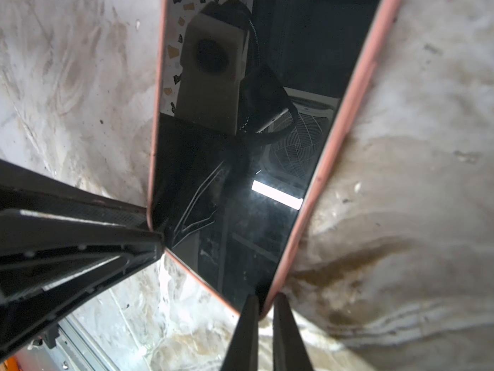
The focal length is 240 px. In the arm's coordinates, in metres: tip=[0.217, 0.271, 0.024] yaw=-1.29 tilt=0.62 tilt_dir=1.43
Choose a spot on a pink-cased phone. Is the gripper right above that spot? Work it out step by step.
Pink-cased phone: at (355, 92)
Going straight down, the gripper lands at: (276, 291)
Offset right in the picture ≈ 0.027 m
Offset up in the picture ≈ 0.075 m
Picture right, in the arm's axes = (cos(yaw), sin(yaw)) = (cos(-1.29), sin(-1.29)) = (0.277, -0.961)
Picture up, in the arm's axes = (-sin(yaw), cos(yaw)) = (0.961, 0.277)
Move = offset right × picture right + offset up × picture up = 0.027 × (0.277, -0.961) + 0.075 × (0.961, 0.277) = (0.080, -0.005) m
Goal = tip + move = (0.217, 0.271) + (0.080, -0.005) = (0.297, 0.266) m
Length of the move = √(0.080² + (-0.005)²) = 0.080 m
Lined up (within 0.02 m)? 0.080 ≥ 0.02, so no
